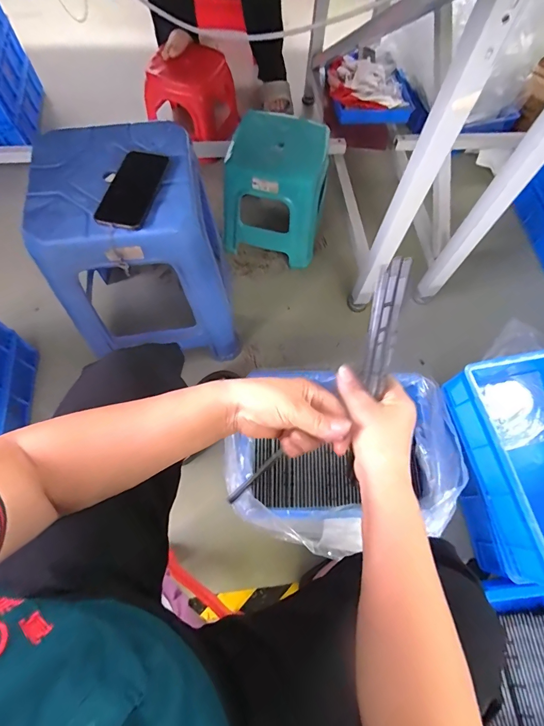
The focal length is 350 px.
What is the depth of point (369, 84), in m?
1.023
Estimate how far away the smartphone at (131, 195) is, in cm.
57.4
